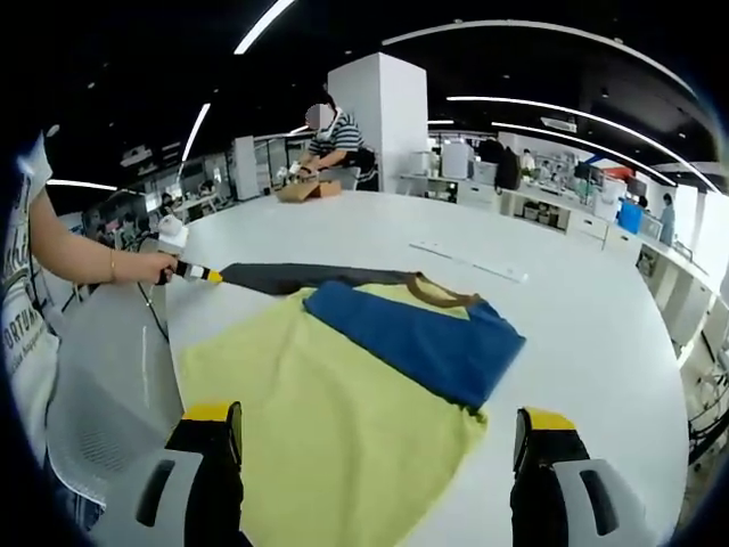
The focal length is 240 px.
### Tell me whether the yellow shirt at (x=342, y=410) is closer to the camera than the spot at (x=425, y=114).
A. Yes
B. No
A

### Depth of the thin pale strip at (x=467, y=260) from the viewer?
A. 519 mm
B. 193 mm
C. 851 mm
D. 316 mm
A

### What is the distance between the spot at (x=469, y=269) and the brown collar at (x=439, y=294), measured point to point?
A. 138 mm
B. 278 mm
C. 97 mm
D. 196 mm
A

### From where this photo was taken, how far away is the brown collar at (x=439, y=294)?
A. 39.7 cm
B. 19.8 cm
A

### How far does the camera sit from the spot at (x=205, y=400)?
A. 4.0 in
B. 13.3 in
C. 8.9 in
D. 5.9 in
C

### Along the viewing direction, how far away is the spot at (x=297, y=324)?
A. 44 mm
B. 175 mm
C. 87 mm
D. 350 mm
D

